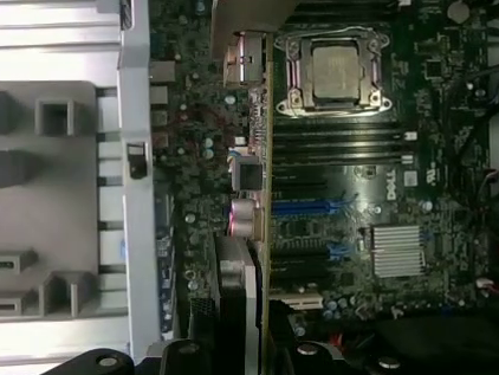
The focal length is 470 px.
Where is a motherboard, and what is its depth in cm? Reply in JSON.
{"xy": [375, 159], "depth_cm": 41.0}
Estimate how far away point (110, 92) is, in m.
0.418
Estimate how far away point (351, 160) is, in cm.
40.9
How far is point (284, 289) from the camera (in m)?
0.410
